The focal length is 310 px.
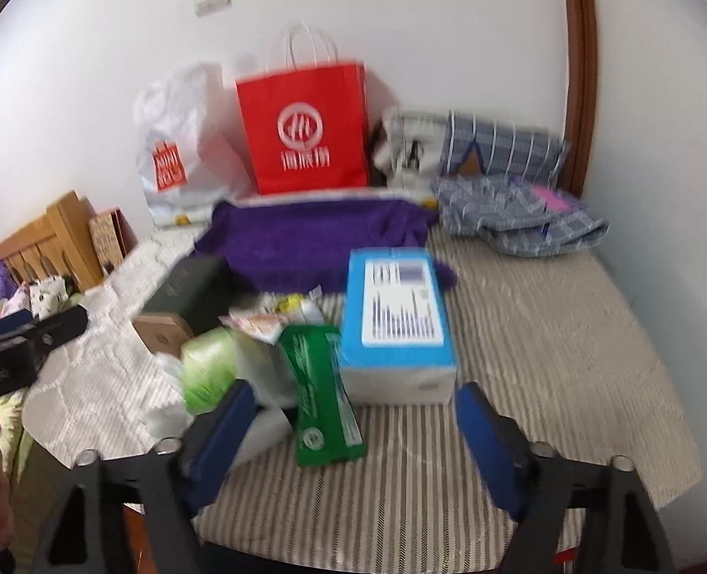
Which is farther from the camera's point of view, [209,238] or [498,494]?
[209,238]

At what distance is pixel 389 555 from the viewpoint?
0.155 metres

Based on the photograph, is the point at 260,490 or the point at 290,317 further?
the point at 290,317

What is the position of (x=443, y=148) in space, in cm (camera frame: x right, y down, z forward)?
(15.7, -24.3, 48.7)

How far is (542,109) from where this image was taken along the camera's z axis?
1.728 ft

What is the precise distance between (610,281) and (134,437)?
2.153 ft

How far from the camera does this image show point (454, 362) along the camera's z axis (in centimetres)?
21.6

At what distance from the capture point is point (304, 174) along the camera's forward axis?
57.2 centimetres

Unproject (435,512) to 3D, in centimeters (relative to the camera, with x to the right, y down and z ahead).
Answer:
(6.1, 16.5, 17.7)

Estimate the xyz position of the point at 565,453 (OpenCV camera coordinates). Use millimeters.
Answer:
(184, 142, 192)

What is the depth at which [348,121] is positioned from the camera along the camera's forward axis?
50.3 centimetres

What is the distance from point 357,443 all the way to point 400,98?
2.085ft

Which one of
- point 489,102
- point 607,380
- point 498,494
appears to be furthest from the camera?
point 489,102

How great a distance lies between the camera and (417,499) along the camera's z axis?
0.187m

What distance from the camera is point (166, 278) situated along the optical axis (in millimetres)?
328

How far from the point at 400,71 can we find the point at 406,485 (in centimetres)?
68.7

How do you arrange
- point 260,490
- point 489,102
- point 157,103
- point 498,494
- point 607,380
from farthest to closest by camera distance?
point 489,102 > point 157,103 > point 607,380 > point 260,490 > point 498,494

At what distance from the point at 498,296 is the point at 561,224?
0.191m

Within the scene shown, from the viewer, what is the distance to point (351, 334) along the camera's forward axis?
0.243 m

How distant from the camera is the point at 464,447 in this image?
216 millimetres

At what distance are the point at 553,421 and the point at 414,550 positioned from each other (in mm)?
165

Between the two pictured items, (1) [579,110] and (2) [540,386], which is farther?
(1) [579,110]

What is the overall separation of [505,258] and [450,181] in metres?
0.166
